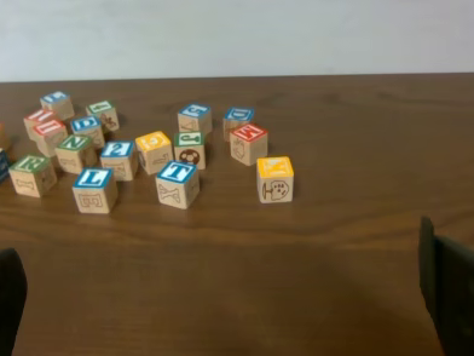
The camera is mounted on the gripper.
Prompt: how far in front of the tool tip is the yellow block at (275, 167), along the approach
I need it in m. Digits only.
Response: 0.245

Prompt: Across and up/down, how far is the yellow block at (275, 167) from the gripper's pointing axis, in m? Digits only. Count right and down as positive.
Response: (0.055, 0.105)

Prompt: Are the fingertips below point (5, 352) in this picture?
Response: no

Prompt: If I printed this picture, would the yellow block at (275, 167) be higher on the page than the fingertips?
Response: yes

